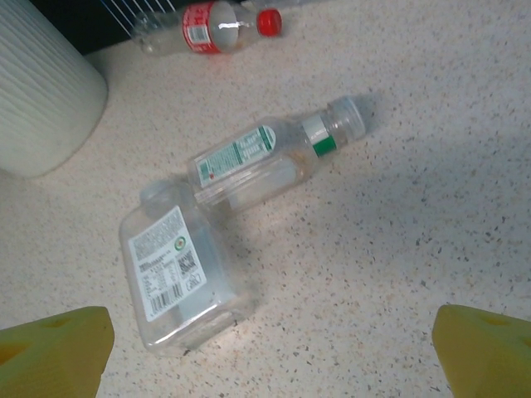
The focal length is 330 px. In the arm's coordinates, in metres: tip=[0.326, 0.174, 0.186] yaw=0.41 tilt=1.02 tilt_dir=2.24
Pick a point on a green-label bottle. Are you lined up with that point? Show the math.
Green-label bottle: pixel (265, 153)
Going straight down, the gripper lands at: (363, 357)
Error right in the image: about -0.049 m
Error up in the image: about 0.153 m
Image right, in the arm's axes = (cos(yaw), sin(yaw)) = (cos(0.41), sin(0.41)) = (0.917, 0.399)
Image up, in the arm's axes = (-sin(yaw), cos(yaw)) = (-0.399, 0.917)
Move = error right * image right + error up * image up = -0.049 * (0.917, 0.399) + 0.153 * (-0.399, 0.917) = (-0.106, 0.121) m
New position = tip + move = (0.326, 0.174) + (-0.106, 0.121) = (0.220, 0.295) m
Length of the move = sqrt((-0.106)^2 + 0.121^2) = 0.161 m
Lined up (within 0.02 m)? 0.161 >= 0.02, so no
